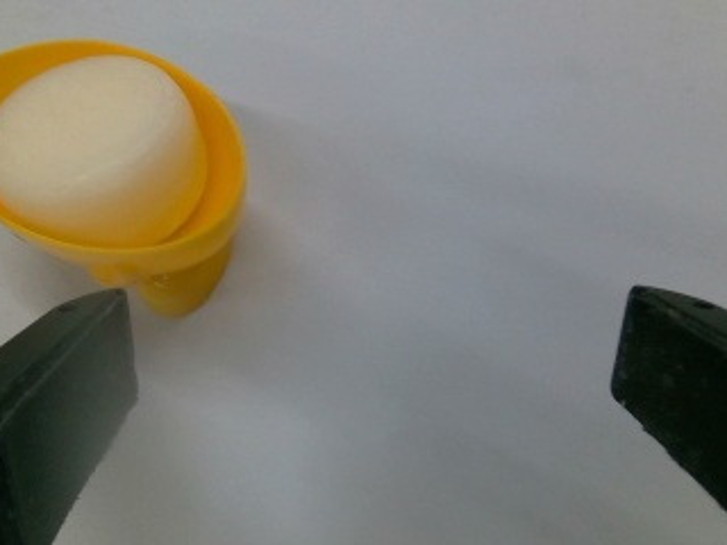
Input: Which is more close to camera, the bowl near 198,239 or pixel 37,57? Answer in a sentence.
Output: Comparing the bowl near 198,239 with pixel 37,57, the nearer to the camera is the bowl near 198,239.
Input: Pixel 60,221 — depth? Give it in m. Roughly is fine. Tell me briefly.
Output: Measured from the camera, pixel 60,221 is 0.14 m away.
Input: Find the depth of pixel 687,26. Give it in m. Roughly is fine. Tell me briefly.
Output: From the lens, pixel 687,26 is about 0.24 m away.
